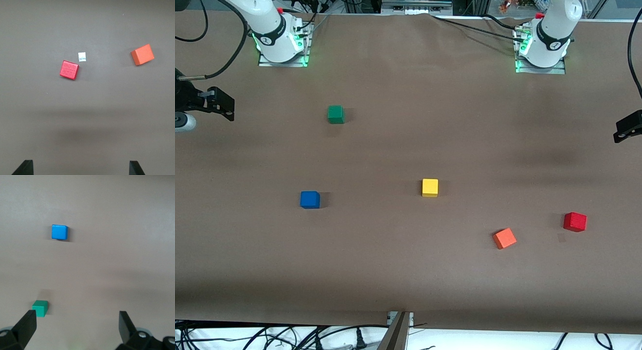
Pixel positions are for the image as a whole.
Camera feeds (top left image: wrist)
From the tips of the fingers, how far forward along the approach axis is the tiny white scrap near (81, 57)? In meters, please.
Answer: Around 0.408 m to go.
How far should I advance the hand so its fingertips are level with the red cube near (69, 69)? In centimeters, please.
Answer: Still 36.7 cm.
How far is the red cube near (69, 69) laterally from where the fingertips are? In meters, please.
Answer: My estimate is 0.063 m to the left.
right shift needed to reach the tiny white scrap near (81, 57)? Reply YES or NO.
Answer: NO.
